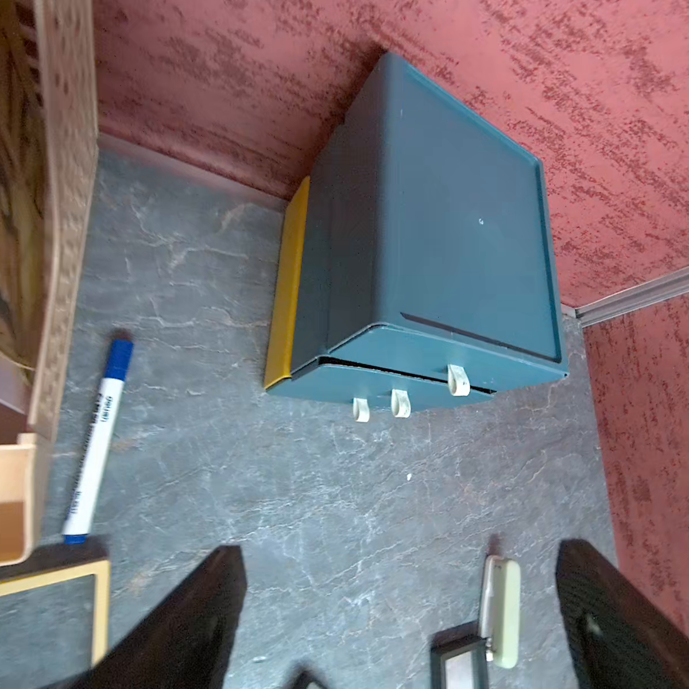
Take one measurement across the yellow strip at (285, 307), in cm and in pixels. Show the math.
True span ≈ 19.9 cm
Opposite edges: (276, 383), (300, 185)
Apparent span = √((300 − 276)² + (383 − 185)²) = 199 px
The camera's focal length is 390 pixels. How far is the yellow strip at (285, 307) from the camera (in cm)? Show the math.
Distance = focal length × true span / apparent span = 390 × 19.9 / 199 = 39.0 cm
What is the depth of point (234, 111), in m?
0.371
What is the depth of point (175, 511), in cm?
32.8
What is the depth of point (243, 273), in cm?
41.4
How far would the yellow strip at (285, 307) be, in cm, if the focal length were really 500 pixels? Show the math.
Distance = focal length × true span / apparent span = 500 × 19.9 / 199 = 50.0 cm
